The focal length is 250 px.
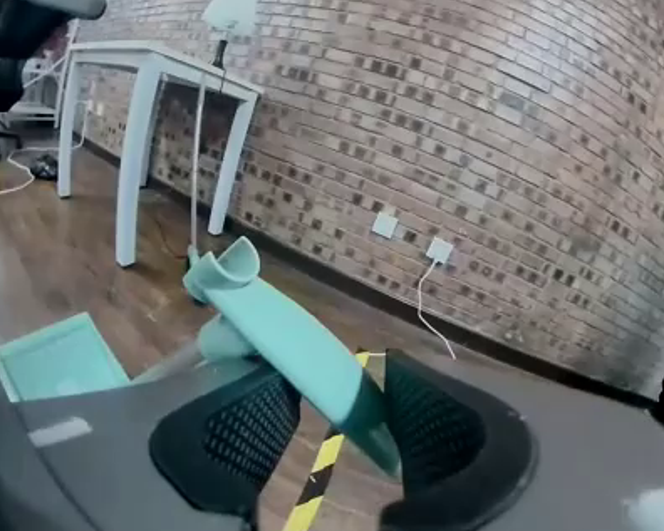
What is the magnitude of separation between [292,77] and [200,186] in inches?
29.95

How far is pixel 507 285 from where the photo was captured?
3.171ft

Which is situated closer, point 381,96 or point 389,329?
point 381,96

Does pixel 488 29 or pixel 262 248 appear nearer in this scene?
pixel 488 29

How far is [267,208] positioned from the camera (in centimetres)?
118.3

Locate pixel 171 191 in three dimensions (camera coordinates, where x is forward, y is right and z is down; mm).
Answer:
(1337, -967, -416)

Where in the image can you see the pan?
[59,357]

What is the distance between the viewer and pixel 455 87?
76.0 cm

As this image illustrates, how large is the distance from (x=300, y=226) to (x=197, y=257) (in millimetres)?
486

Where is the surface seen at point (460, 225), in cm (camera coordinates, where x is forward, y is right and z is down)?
(94.4, 51.9, -15.3)

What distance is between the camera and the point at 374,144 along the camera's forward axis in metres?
0.934

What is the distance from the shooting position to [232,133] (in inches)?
39.82

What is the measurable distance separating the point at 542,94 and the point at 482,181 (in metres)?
0.441

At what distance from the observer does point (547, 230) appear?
836 millimetres

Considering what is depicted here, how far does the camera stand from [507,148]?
78.2 cm

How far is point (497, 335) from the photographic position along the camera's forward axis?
41.59 inches

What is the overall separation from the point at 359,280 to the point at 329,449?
726 millimetres

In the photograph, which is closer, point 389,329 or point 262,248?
point 389,329
